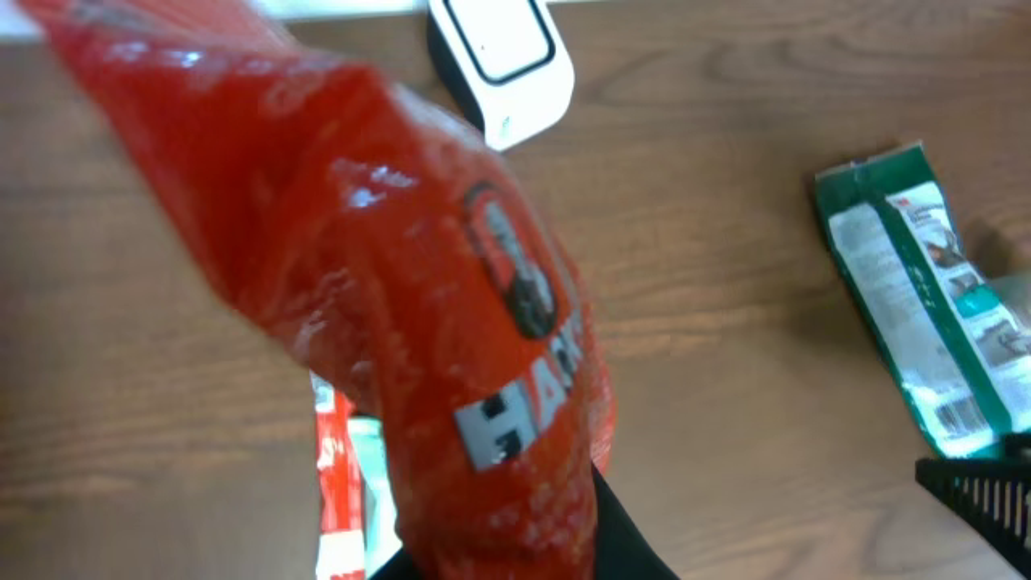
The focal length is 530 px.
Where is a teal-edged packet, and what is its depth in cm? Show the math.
Position in the image: (954, 343)
Opposite edges: (860, 164), (1001, 434)
Span in pixels = √((1001 - 860)² + (434 - 164)²) = 305 px
Actual span ≈ 27.2 cm
Distance from the camera = focal length × actual span / span in pixels = 530 × 27.2 / 305 = 47.3 cm
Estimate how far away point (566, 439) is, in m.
0.070
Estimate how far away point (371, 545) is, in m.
0.349
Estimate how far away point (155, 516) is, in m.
0.342
